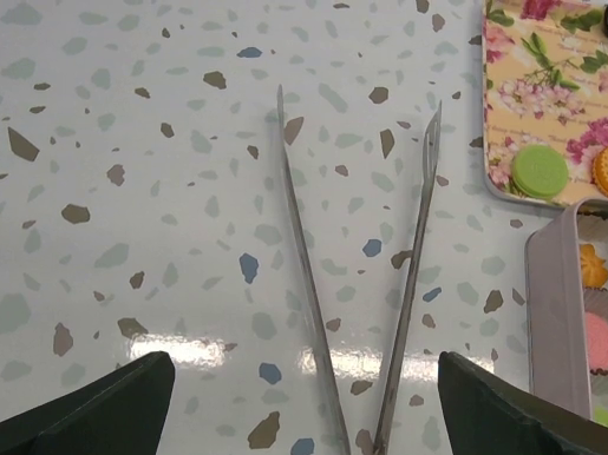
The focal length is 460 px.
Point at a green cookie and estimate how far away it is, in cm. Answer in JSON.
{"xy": [540, 167], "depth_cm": 35.7}
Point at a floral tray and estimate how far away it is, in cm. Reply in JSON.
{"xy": [569, 88], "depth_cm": 39.4}
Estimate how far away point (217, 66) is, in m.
0.361
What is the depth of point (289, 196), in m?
0.334
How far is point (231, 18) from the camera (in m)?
0.377
